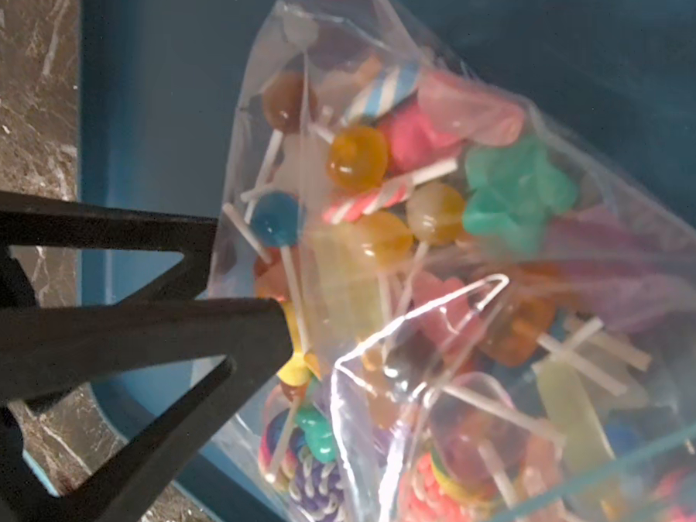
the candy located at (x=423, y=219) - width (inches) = 0.5
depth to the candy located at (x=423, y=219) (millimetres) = 106
